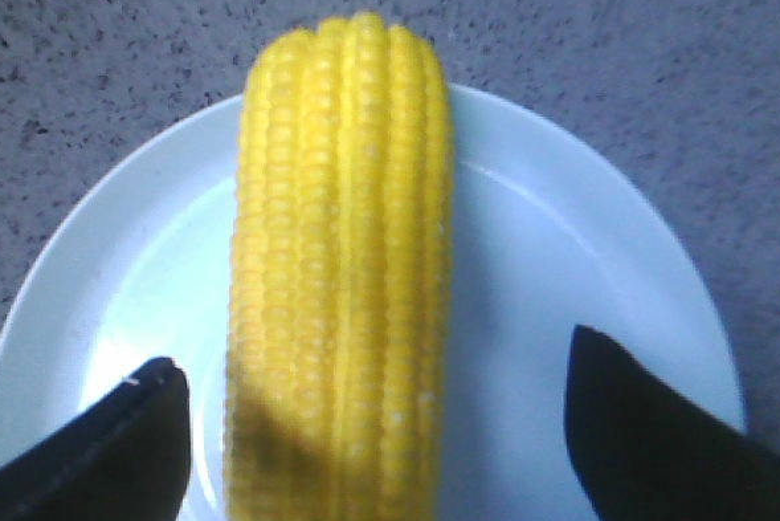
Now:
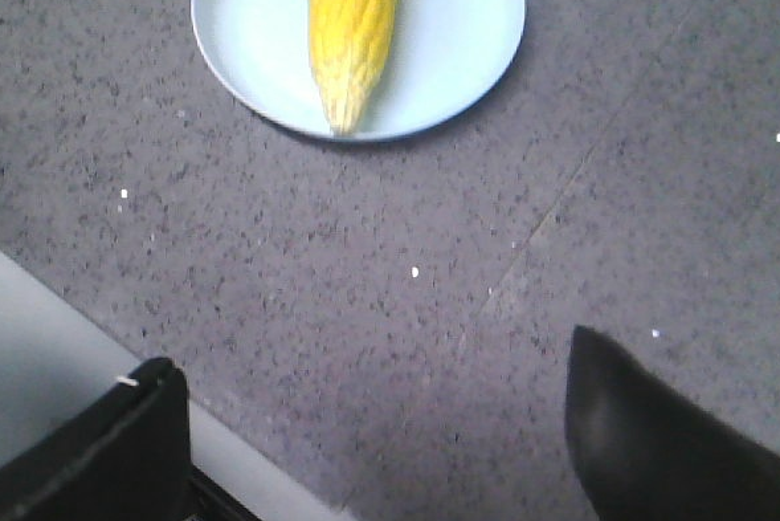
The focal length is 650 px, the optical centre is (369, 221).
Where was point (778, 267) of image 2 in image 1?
out of view
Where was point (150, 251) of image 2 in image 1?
out of view
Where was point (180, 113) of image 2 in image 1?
out of view
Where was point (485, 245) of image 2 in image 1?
out of view
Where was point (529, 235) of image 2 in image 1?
out of view
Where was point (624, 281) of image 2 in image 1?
out of view
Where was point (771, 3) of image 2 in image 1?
out of view
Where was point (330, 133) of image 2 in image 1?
out of view
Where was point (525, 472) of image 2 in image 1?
out of view
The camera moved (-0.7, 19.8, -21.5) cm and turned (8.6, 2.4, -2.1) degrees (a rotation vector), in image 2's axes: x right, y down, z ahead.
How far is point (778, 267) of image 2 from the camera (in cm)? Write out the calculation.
Same point in image 1: out of view, so can't triangulate
Depth by eye ≈ 32.4 cm
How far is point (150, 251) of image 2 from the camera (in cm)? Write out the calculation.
Same point in image 1: out of view, so can't triangulate
Depth by eye ≈ 32.2 cm
